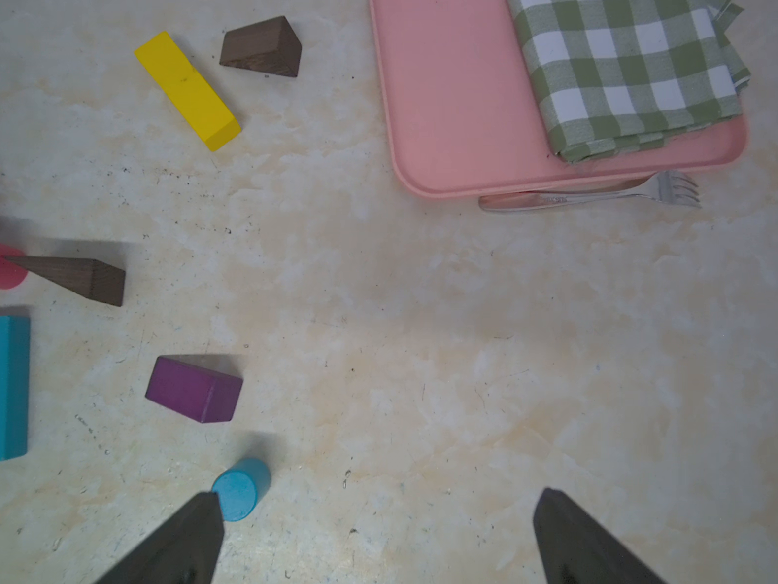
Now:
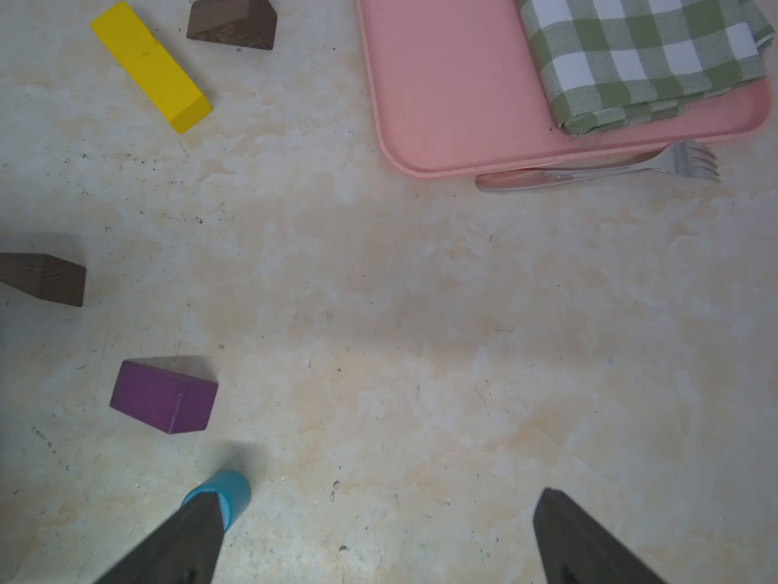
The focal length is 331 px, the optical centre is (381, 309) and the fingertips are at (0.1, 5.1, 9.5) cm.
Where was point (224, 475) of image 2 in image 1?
[247, 462]
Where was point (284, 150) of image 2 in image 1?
[306, 168]
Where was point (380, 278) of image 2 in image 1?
[390, 287]
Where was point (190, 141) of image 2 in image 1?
[221, 158]
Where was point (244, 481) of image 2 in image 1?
[265, 468]
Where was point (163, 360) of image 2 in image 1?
[194, 357]
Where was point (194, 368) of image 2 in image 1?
[222, 365]
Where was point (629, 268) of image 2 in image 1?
[616, 283]
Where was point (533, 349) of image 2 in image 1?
[529, 356]
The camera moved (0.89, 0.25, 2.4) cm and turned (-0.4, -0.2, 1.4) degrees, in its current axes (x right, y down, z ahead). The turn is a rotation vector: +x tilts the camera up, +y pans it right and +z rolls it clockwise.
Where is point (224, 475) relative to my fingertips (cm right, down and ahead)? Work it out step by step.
In image 1: (247, 462)
Lens distortion: small
With the camera's turn undone = (247, 462) rotated by (0.4, 0.2, -1.4) degrees = (253, 462)
Shift in x = 253 − 224 = 29 px
Pixels from centre = 253 − 381 = -128 px
Depth = (focal length × move right − pixels from centre × move ahead) ÷ shift = (331 × 0.89 − (-128) × 2.4) ÷ 29 = (294.59 − (-307.2)) ÷ 29 = 601.79 ÷ 29 = 20.8 cm
Right of the camera ≈ -9.9 cm
Down from the camera ≈ 9.7 cm
Offset = (right, down, depth) − fingertips = (-9.9, 9.7, 20.8) − (0.1, 5.1, 9.5) = (-10.0, 4.6, 11.3) cm
Between the fingers? no
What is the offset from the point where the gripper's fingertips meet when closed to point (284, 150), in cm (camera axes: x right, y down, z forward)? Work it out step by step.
In image 1: (306, 168)
Lens distortion: small
With the camera's turn undone = (306, 168) rotated by (0.4, 0.2, -1.4) degrees = (304, 167)
Shift in x = 304 − 284 = 20 px
Pixels from centre = 304 − 381 = -77 px
Depth = (focal length × move right − pixels from centre × move ahead) ÷ shift = (331 × 0.89 − (-77) × 2.4) ÷ 20 = (294.59 − (-184.8)) ÷ 20 = 479.39 ÷ 20 = 24.0 cm
Right of the camera ≈ -7.1 cm
Down from the camera ≈ -10.8 cm
Offset = (right, down, depth) − fingertips = (-7.1, -10.8, 24.0) − (0.1, 5.1, 9.5) = (-7.2, -15.9, 14.5) cm
Between the fingers? no
